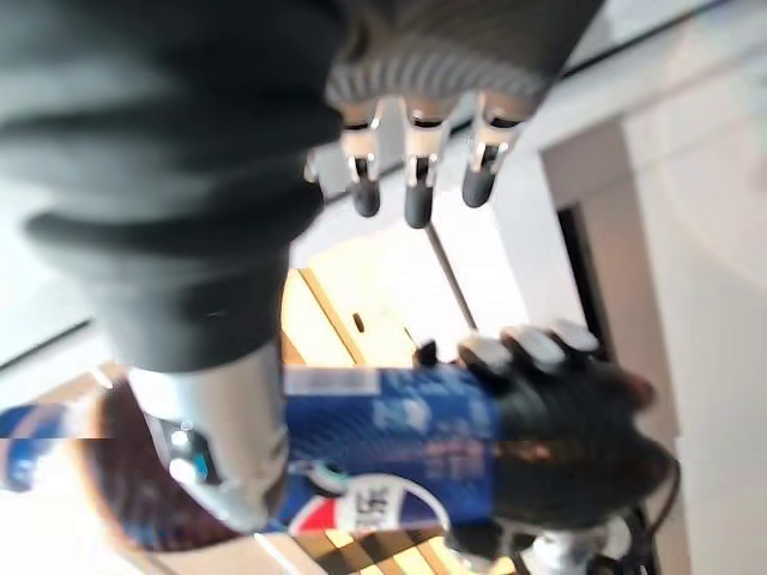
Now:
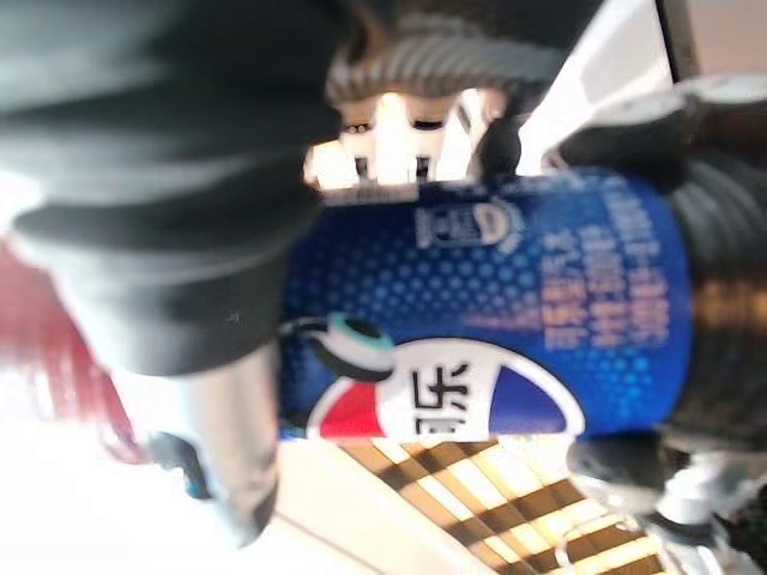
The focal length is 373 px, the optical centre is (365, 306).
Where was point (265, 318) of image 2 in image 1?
on the gripper
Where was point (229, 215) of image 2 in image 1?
on the gripper
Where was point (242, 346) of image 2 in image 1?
on the gripper
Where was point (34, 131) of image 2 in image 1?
on the gripper
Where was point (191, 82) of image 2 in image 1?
on the gripper
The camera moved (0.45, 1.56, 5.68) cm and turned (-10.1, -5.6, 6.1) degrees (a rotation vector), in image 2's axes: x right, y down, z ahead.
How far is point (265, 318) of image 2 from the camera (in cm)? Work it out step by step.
Match in image 1: it moves with the camera, so can't triangulate
Depth ≈ 6.5 cm
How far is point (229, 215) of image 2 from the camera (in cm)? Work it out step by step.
Match in image 1: it moves with the camera, so can't triangulate
Depth ≈ 5.0 cm
